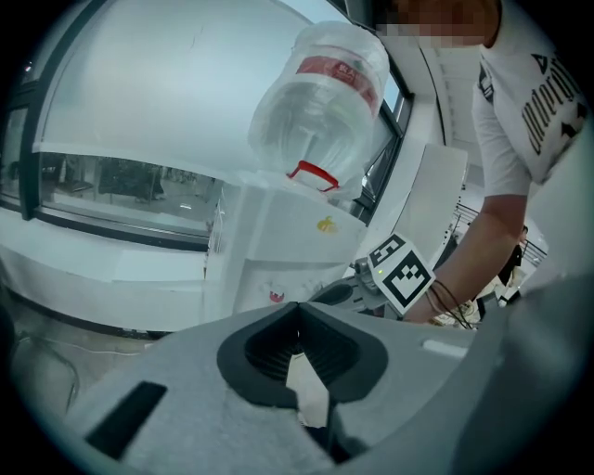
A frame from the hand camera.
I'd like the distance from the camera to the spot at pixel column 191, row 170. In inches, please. 21.7 in
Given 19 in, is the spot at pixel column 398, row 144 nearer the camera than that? No
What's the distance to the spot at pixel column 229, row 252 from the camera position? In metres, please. 0.178 m
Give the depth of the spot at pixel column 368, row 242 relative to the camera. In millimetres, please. 1316 mm
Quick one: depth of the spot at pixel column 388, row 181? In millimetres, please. 1222 mm
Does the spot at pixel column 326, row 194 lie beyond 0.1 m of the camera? Yes
